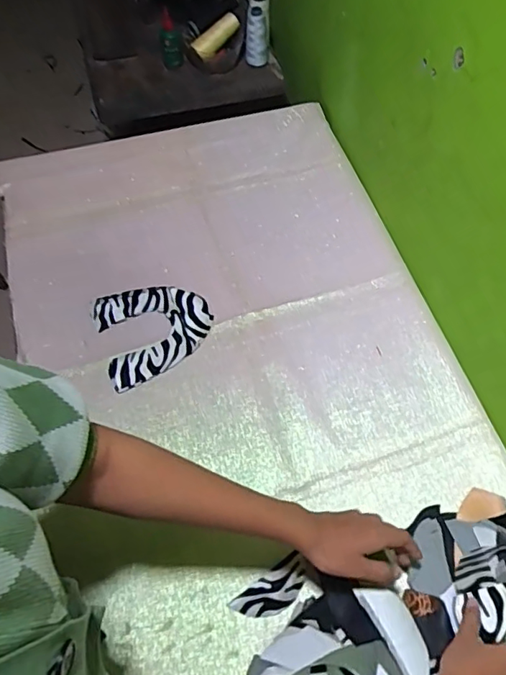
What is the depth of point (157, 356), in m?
0.770
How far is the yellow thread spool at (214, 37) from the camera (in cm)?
107.1
